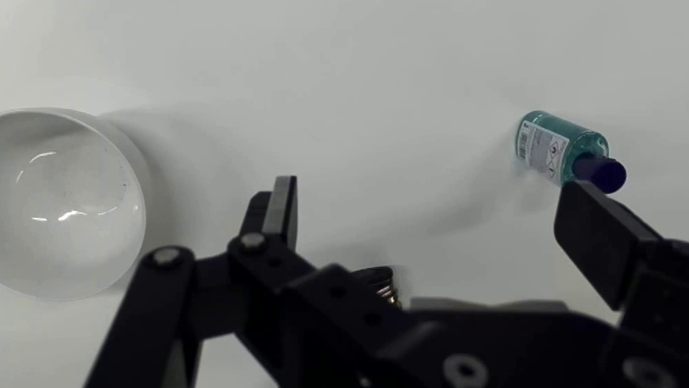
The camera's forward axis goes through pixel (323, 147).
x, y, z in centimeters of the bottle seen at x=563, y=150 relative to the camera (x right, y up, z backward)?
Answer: [17.4, -0.2, -34.5]
